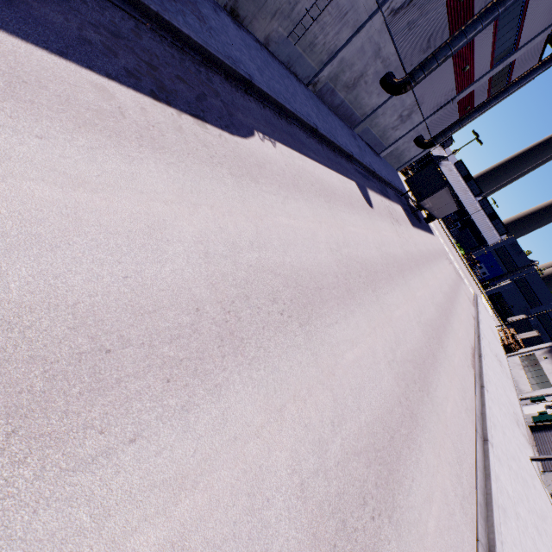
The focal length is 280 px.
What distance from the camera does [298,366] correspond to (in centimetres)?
504

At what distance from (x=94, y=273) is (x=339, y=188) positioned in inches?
452

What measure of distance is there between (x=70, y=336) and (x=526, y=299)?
82.1 m

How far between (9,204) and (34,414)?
6.96ft

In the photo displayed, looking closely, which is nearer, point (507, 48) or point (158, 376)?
point (158, 376)

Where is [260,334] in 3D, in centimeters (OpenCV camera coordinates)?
(-26, 99, 471)

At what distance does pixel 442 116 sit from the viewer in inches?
1110

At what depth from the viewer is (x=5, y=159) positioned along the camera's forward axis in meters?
3.04

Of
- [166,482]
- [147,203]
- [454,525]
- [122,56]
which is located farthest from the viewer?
[454,525]

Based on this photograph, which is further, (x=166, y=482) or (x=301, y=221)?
(x=301, y=221)

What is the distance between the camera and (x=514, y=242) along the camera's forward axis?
61.4 m

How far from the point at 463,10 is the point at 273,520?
85.5 ft

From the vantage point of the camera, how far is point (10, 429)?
86.2 inches

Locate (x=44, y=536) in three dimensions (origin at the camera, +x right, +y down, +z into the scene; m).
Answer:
(-1.74, 1.95, 2.07)

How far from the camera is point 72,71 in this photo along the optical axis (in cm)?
432

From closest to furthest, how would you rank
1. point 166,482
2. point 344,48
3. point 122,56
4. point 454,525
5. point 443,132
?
point 166,482, point 122,56, point 454,525, point 344,48, point 443,132

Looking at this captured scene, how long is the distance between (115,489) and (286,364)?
9.48ft

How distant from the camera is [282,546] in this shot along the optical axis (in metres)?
3.33

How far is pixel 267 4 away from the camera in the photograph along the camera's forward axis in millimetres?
12000

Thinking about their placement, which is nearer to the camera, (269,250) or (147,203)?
(147,203)

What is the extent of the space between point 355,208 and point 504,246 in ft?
226

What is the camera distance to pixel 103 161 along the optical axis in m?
3.96

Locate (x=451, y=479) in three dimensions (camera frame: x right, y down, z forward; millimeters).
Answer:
(4777, 5528, 7512)
